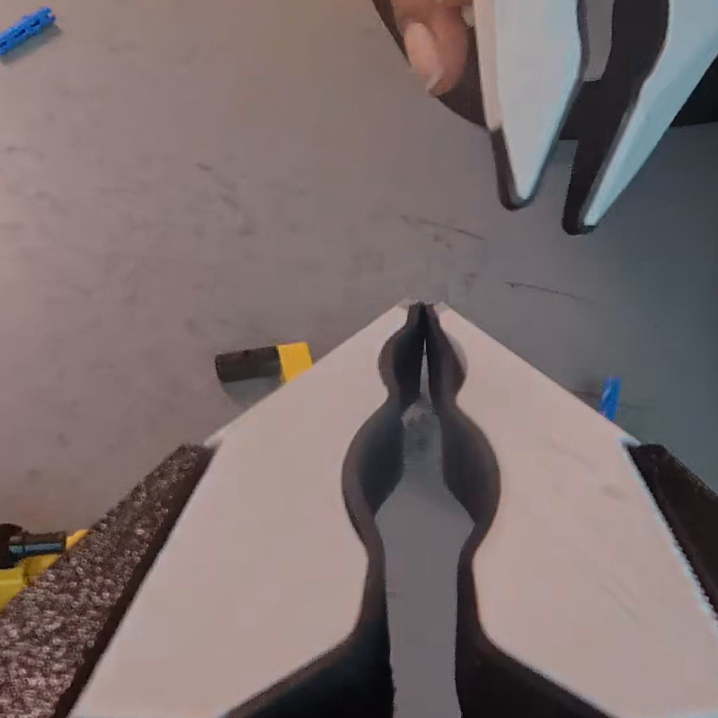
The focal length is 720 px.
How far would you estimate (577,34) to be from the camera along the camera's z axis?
134 millimetres

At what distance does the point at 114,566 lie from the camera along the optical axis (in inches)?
3.22

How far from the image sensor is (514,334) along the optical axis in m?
0.223

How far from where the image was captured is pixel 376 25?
0.952 feet

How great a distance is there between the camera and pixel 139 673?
0.228 ft

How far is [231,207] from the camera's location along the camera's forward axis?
22.9 cm

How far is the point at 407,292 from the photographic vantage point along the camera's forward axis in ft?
0.737

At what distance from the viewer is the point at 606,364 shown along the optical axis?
0.223 m

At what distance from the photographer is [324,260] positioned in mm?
225
